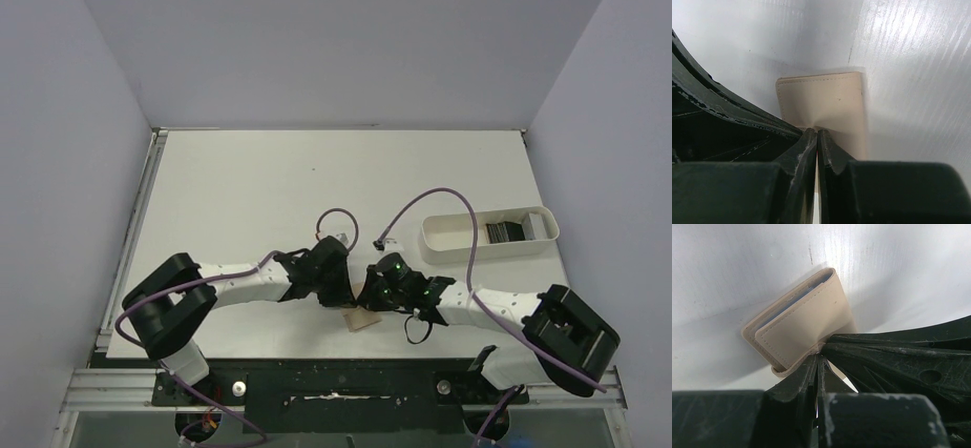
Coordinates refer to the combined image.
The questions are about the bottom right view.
The sideways correction needed to align the end effector with the seemingly folded card holder located at x=807, y=322 is 0.7 cm to the left.
Only counting the approach direction, the seemingly folded card holder located at x=807, y=322 is forward of the fingertip plane by 1.0 cm.
